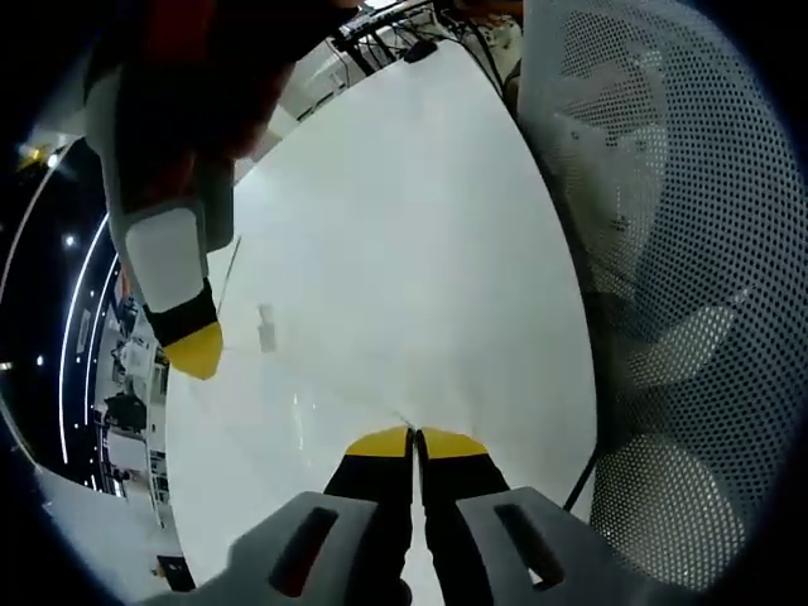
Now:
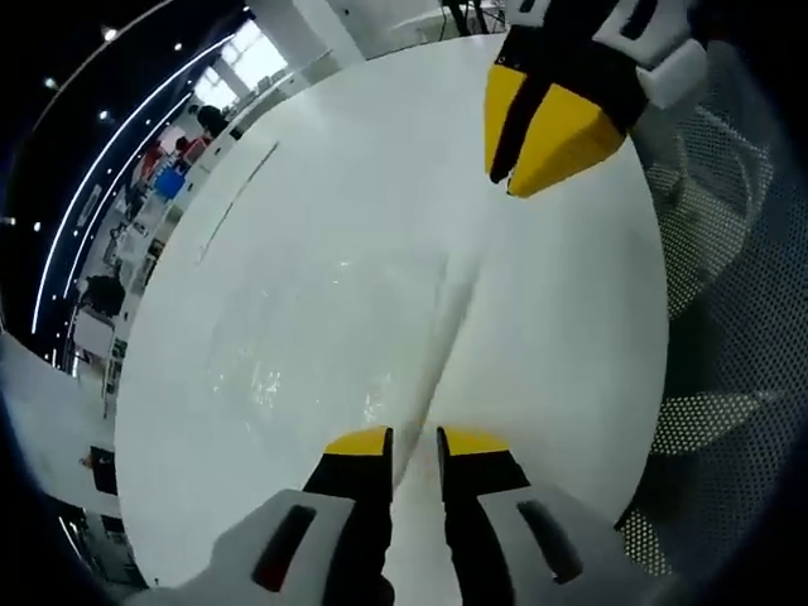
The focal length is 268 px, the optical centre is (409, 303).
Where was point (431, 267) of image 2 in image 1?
[387, 306]
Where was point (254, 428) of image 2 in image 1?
[297, 471]
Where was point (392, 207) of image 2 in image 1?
[348, 266]
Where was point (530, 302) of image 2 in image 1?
[464, 308]
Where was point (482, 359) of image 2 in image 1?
[440, 363]
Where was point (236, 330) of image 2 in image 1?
[261, 399]
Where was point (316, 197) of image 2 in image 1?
[291, 273]
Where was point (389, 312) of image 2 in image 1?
[367, 350]
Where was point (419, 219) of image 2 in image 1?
[370, 270]
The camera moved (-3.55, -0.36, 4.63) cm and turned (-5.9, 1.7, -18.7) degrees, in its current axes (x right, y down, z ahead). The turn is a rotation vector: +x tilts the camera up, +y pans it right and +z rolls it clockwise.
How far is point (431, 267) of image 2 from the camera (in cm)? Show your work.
Match in image 1: (387, 306)
Lens distortion: small
Without the rotation = (387, 306) rotated by (5.9, -1.7, 18.7) degrees = (384, 270)
Shift in x = 384 - 431 = -47 px
Pixels from centre = 384 - 409 = -25 px
Depth = (focal length * move right - pixels from centre * move ahead) / shift = (268 * (-3.55) - (-25) * 4.63) / (-47) = (-951.4 - (-115.75)) / (-47) = -835.65 / (-47) = 17.8 cm
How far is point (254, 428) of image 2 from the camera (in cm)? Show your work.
Match in image 1: (297, 471)
Lens distortion: too large to triangulate
Estimated depth: about 17.9 cm
